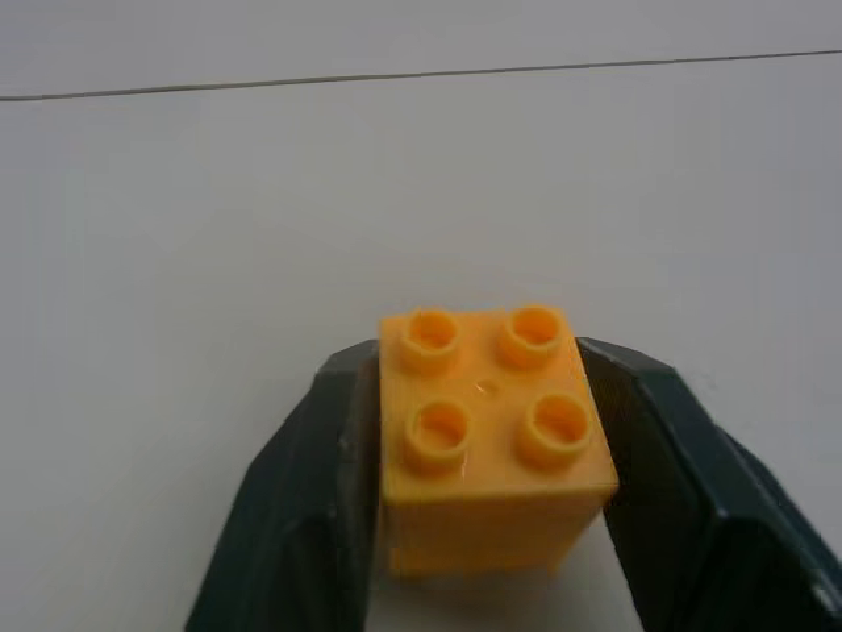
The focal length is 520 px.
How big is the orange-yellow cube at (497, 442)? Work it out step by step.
Real size ≈ 4.3 cm
Edges: (493, 311), (502, 567)
Apparent size = sqrt((502 - 493)^2 + (567 - 311)^2) = 256 px
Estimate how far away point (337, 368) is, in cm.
8.1
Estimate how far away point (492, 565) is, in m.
0.09
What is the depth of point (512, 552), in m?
0.09
